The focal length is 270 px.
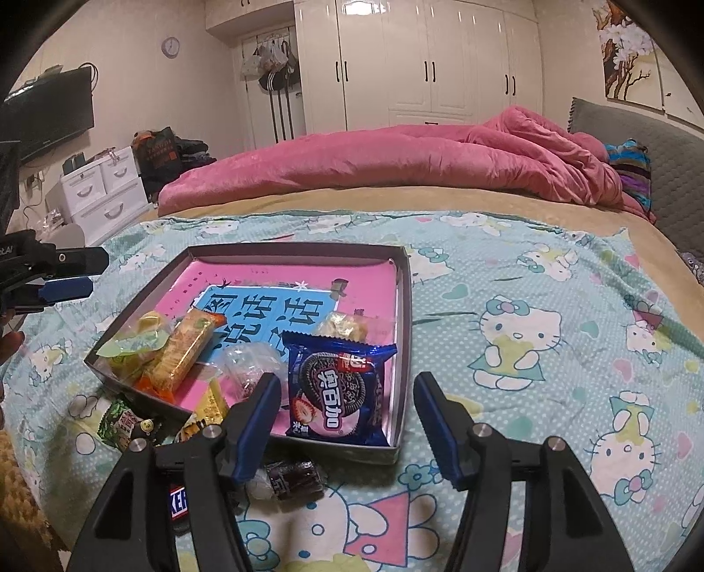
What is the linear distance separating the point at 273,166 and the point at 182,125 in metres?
2.147

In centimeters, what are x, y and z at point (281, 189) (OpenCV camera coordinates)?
(-15.6, -27.4, 56.9)

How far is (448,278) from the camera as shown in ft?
0.949

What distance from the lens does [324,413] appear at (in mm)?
148

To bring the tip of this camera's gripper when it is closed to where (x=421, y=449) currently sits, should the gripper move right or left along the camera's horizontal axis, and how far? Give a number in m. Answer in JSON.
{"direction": "right", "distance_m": 0.046}

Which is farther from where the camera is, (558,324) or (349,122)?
(349,122)

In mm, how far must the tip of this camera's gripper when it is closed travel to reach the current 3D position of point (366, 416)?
31

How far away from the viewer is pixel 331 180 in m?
0.570

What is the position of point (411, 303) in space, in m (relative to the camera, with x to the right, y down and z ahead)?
(0.051, -0.003, 0.219)

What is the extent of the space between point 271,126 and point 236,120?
1.515 feet

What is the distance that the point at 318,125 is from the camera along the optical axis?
7.063 ft

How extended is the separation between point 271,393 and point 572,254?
46.3 cm

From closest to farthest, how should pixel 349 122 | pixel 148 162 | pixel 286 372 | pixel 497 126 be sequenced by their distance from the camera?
pixel 286 372 < pixel 497 126 < pixel 148 162 < pixel 349 122

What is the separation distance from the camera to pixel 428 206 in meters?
0.464

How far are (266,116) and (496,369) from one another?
140.33 inches

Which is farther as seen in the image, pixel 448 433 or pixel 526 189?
pixel 526 189

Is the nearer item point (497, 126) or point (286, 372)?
point (286, 372)

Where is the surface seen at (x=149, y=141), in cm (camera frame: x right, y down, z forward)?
(-141.4, -117.5, 123.7)

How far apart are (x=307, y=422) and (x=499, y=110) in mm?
2942

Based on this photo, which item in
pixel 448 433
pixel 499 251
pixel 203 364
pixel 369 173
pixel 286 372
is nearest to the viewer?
pixel 448 433

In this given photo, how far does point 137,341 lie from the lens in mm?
193

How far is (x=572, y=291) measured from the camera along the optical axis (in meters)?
0.252

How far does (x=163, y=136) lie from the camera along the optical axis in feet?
4.276

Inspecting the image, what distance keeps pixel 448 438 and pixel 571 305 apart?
0.281 metres

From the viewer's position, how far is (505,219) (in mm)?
414

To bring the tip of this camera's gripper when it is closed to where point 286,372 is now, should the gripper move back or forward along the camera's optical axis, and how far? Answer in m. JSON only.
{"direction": "forward", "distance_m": 0.042}

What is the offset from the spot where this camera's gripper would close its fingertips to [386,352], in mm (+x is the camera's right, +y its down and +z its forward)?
(22, -10, 32)
